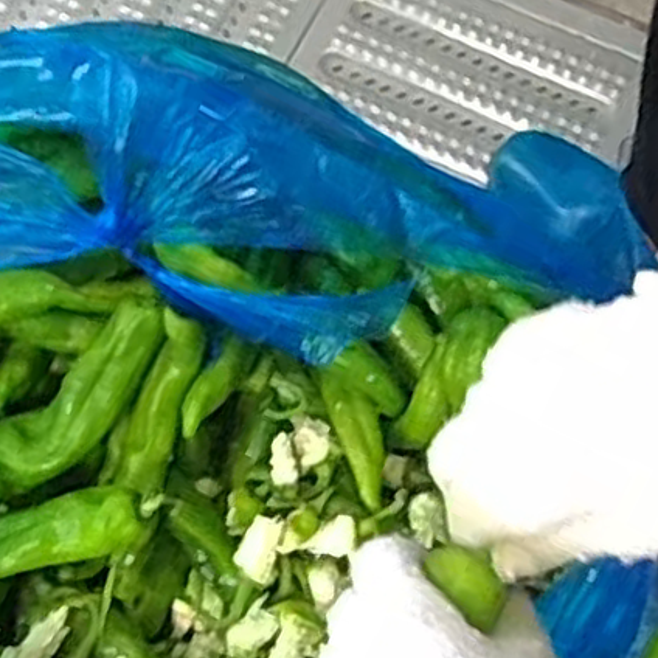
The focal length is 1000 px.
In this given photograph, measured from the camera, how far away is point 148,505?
580mm

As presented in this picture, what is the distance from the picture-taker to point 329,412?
0.68 m

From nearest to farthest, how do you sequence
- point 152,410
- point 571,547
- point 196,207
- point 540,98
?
point 571,547
point 196,207
point 152,410
point 540,98

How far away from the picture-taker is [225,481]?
26.97 inches

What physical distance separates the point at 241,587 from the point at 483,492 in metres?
0.36

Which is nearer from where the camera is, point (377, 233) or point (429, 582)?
point (429, 582)

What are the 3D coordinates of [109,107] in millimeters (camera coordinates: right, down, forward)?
(-111, -111, 525)

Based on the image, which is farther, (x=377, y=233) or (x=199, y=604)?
(x=199, y=604)

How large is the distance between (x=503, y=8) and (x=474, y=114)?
0.12m

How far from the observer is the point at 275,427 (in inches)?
26.64

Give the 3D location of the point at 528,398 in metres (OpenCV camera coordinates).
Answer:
(0.067, 0.024, 0.336)

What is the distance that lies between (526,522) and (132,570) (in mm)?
377

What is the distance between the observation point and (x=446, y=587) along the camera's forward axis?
12.82 inches

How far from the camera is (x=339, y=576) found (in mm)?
630

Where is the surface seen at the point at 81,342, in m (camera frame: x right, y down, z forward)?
(-0.151, 0.009, 0.618)

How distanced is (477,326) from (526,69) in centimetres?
38.1

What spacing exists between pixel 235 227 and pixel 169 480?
0.17m

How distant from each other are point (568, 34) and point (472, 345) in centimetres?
43.3

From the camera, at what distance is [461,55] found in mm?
922

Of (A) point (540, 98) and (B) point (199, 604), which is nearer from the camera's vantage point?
(B) point (199, 604)

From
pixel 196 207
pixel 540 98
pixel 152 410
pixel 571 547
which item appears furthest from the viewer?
pixel 540 98

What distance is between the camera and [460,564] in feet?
1.08

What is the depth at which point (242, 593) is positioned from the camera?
0.65 metres
